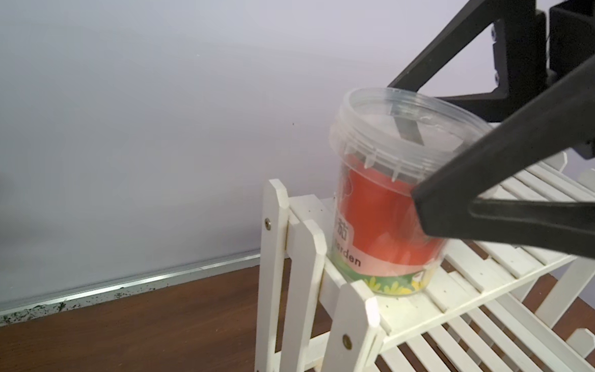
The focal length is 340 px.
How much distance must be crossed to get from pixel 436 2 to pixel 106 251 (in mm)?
579

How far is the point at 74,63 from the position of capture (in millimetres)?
410

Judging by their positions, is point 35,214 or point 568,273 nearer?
point 568,273

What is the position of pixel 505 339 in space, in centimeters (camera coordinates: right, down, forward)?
(21.7, 14.9, 30.9)

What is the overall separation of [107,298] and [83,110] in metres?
0.216

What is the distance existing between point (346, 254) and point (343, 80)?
42.5cm

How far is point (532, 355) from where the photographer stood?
30.6cm

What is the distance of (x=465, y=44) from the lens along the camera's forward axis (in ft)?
0.503

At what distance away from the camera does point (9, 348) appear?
413mm

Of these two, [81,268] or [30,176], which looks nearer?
[30,176]

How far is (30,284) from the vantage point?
0.503 m

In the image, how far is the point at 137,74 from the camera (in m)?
0.434

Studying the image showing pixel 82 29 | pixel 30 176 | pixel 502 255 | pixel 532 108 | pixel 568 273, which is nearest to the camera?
pixel 532 108

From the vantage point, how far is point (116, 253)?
533 mm

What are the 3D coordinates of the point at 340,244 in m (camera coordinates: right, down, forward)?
(0.020, 0.025, 0.147)

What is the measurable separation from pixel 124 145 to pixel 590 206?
47.6cm

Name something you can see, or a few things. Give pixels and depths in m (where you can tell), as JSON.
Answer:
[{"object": "shelf", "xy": [450, 362]}, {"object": "seed container", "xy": [391, 197], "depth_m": 0.119}]

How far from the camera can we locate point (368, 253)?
0.136m
